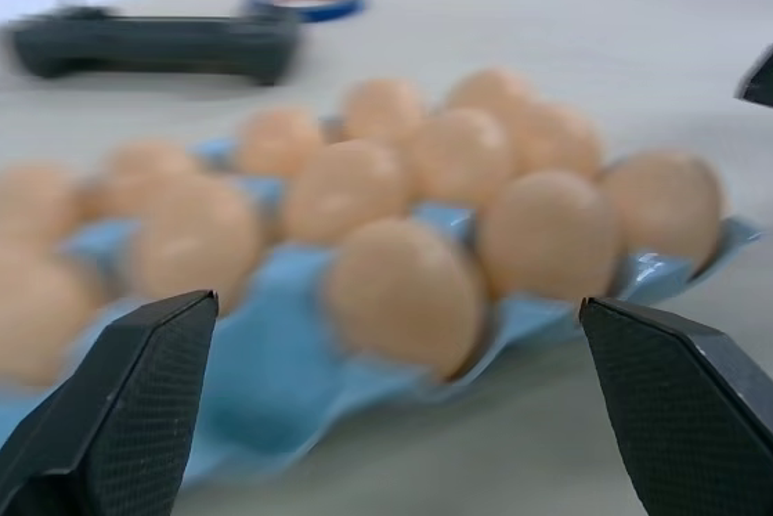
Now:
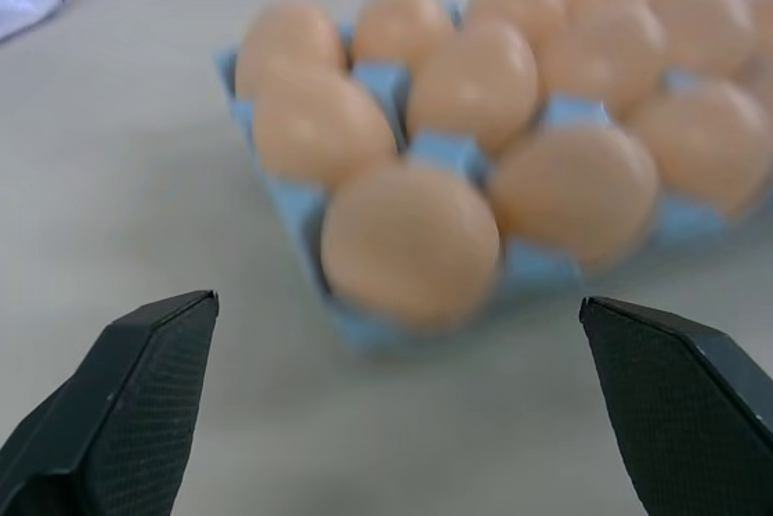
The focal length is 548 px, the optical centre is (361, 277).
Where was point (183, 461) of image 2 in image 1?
on the gripper
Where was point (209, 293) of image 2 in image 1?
on the gripper
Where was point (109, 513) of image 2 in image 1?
on the gripper
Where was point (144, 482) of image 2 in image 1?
on the gripper
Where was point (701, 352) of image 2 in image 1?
on the gripper
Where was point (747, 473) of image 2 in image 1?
on the gripper
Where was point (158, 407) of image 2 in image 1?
on the gripper
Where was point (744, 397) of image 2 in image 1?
on the gripper
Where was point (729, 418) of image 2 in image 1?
on the gripper
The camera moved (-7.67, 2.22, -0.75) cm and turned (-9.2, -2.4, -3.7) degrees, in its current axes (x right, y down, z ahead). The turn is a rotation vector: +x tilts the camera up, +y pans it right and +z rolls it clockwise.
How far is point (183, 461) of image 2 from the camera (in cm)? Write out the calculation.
Same point in image 1: it moves with the camera, so can't triangulate
Depth: about 8.3 cm
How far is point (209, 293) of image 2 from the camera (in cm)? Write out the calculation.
Same point in image 1: it moves with the camera, so can't triangulate
Depth: about 10.1 cm
